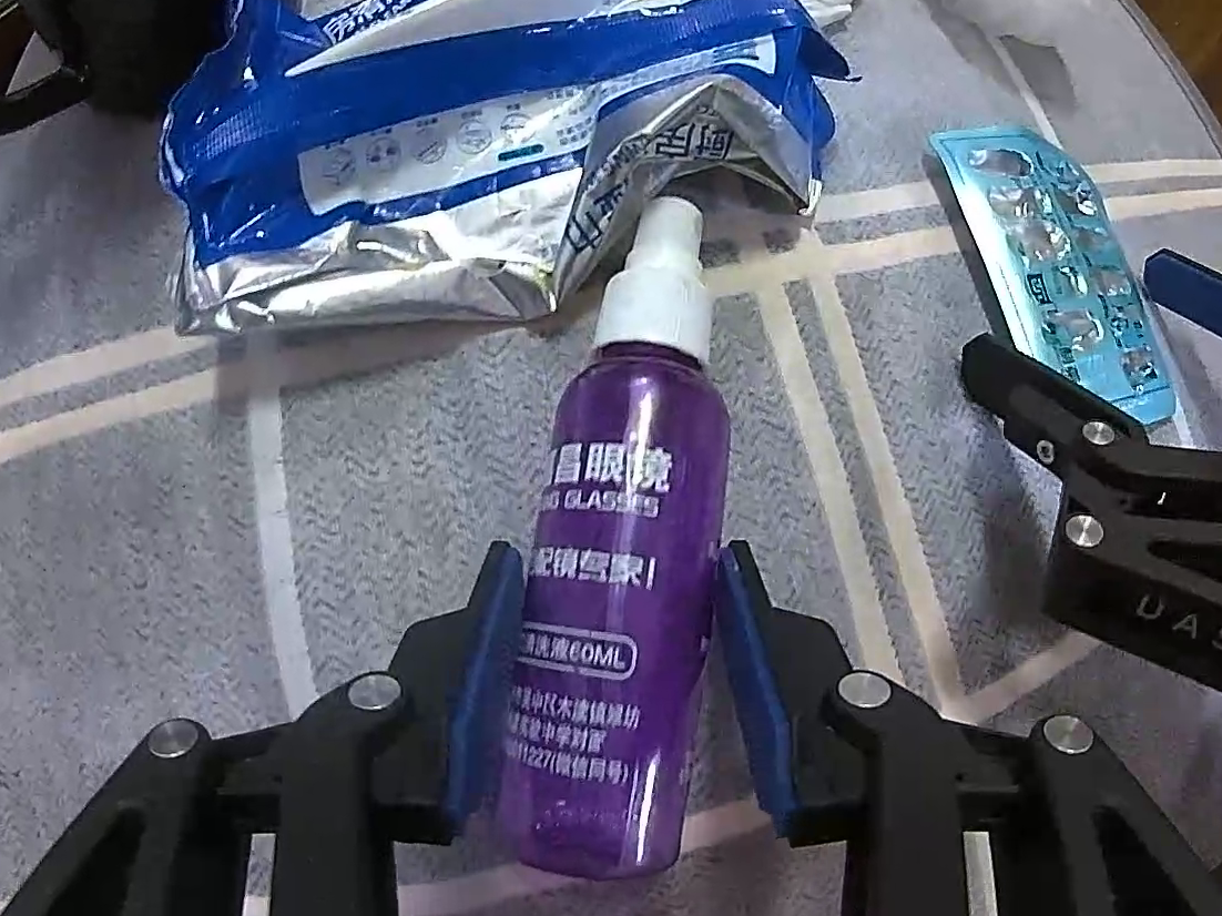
Of the blue wipes packet at x=440, y=148 and the purple bottle, which sits deeper in the scene?
=> The blue wipes packet.
Test: the purple bottle width greater than 19 mm?
=> Yes.
What's the spatial distance between the blue wipes packet at x=440, y=148 and the purple bottle at x=601, y=723? I need it in mm.
=> 118 mm.
